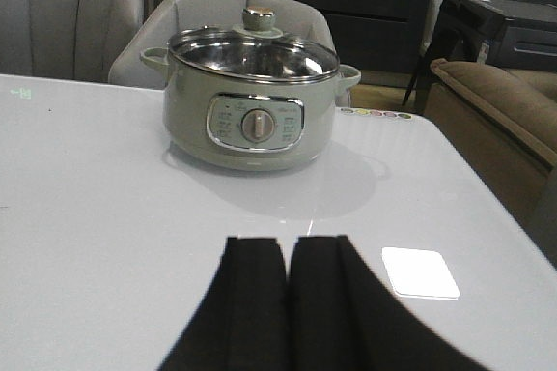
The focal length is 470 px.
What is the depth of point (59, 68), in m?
1.450
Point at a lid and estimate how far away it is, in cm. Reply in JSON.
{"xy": [257, 57], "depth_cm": 61.1}
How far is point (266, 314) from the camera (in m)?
0.088
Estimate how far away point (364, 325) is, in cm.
8.3
